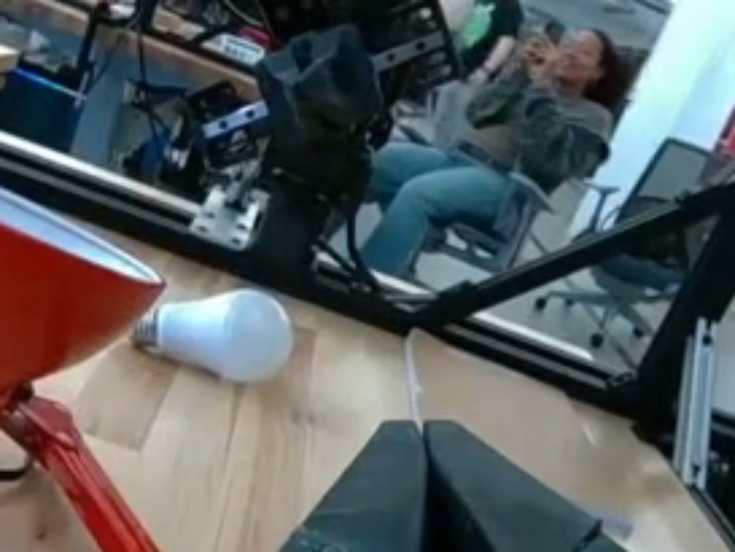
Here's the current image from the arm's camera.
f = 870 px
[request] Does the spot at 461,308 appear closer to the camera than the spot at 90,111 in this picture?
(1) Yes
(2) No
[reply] (1)
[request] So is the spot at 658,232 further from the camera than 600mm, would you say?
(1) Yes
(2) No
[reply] (1)
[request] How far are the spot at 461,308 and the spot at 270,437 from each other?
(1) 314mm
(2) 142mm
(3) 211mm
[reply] (1)
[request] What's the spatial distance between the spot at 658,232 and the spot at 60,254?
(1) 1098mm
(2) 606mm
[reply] (2)
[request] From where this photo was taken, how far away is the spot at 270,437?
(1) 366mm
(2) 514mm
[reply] (2)
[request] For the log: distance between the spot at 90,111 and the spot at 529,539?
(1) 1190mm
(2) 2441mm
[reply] (2)
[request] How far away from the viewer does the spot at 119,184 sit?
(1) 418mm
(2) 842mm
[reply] (2)
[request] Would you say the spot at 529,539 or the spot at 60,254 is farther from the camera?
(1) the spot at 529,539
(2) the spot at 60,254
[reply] (2)
